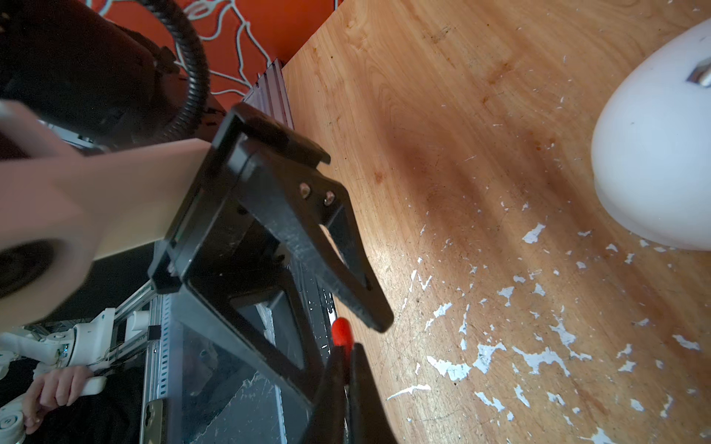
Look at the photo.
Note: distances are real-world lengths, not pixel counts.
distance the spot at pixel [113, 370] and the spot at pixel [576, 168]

107.4 centimeters.

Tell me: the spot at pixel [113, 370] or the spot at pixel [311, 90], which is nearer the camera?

The spot at pixel [311, 90].

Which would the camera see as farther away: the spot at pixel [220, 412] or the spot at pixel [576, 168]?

The spot at pixel [220, 412].

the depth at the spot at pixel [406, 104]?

33.1 centimeters.

